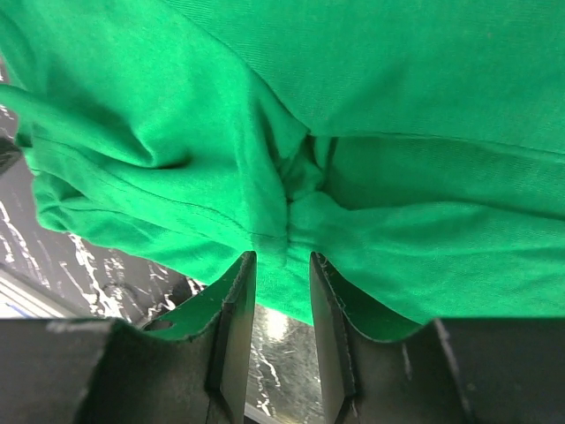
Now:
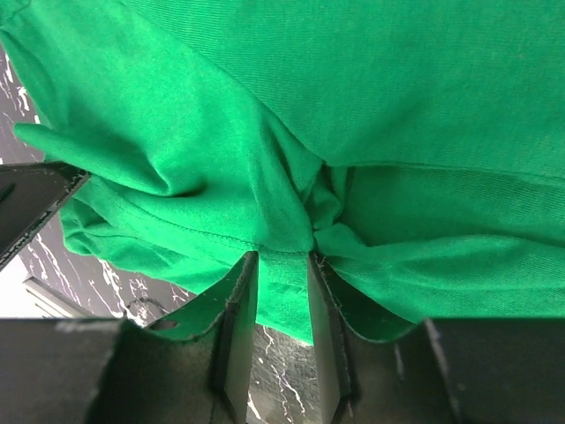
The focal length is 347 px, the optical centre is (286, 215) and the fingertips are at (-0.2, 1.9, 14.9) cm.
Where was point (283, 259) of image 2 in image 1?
[264, 231]
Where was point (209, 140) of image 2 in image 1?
[197, 111]
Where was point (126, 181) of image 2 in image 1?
[109, 151]
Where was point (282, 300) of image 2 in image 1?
[263, 273]
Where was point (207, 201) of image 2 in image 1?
[191, 172]
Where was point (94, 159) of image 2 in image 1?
[78, 126]
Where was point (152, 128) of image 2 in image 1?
[138, 99]
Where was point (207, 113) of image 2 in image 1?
[196, 83]
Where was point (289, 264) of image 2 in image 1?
[270, 236]
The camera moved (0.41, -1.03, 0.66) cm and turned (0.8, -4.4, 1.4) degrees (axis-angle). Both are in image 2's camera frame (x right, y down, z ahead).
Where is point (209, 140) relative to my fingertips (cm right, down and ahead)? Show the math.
In image 1: (197, 111)
Lens distortion: small
Corrected for the turn = (197, 111) rotated by (-0.8, 4.4, -1.4) degrees = (223, 120)
Disparity in y = 120 - 140 = -20 px
Pixels from centre = 120 - 215 = -95 px
Depth = (focal length · move down - pixels from centre · move ahead) / disparity = (347 · (-1.03) - (-95) · 0.66) / (-20) = (-357.41 - (-62.7)) / (-20) = -294.71 / (-20) = 14.7 cm
Right of the camera = (x - centre x) · depth / focal length = (209 - 286) · 14.7 / 347 = -3.3 cm
Down from the camera = (y - centre y) · depth / focal length = (140 - 215) · 14.7 / 347 = -3.2 cm
Offset = (right, down, depth) - fingertips = (-3.3, -3.2, 14.7) - (-0.2, 1.9, 14.9) = (-3.1, -5.1, -0.2) cm
Between the fingers? no
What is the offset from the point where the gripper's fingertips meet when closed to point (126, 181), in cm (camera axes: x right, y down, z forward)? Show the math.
In image 1: (109, 151)
Lens distortion: small
Corrected for the turn = (109, 151) rotated by (-0.8, 4.4, -1.4) degrees = (140, 162)
Disparity in y = 162 - 181 = -19 px
Pixels from centre = 162 - 215 = -53 px
Depth = (focal length · move down - pixels from centre · move ahead) / disparity = (347 · (-1.03) - (-53) · 0.66) / (-19) = (-357.41 - (-34.98)) / (-19) = -322.43 / (-19) = 17.0 cm
Right of the camera = (x - centre x) · depth / focal length = (126 - 286) · 17.0 / 347 = -7.8 cm
Down from the camera = (y - centre y) · depth / focal length = (181 - 215) · 17.0 / 347 = -1.7 cm
Offset = (right, down, depth) - fingertips = (-7.8, -1.7, 17.0) - (-0.2, 1.9, 14.9) = (-7.6, -3.6, 2.1) cm
Between the fingers? no
